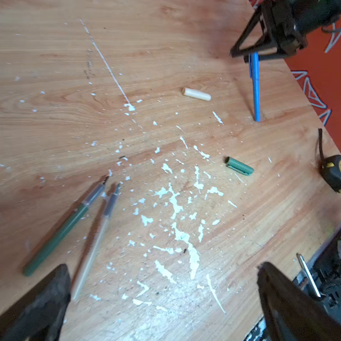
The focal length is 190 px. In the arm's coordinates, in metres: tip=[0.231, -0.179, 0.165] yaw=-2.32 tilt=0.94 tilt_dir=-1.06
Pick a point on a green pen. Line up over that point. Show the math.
Green pen: pixel (65, 227)
Spot straight below the gripper: (109, 262)
Error right in the picture ≈ -0.052 m
Error up in the picture ≈ 0.034 m
Picture right, in the arm's axes = (cos(yaw), sin(yaw)) = (cos(-2.32), sin(-2.32)) = (-0.681, -0.732)
Picture up, in the arm's axes = (-sin(yaw), cos(yaw)) = (0.732, -0.681)
Move = error right · picture right + error up · picture up = -0.052 · (-0.681, -0.732) + 0.034 · (0.732, -0.681) = (0.060, 0.015) m
New position = tip + move = (0.231, -0.179) + (0.060, 0.015) = (0.291, -0.164) m
Distance to move = √(0.060² + 0.015²) = 0.062 m
Lined up before moving (within 0.02 m)? 0.062 ≥ 0.02, so no
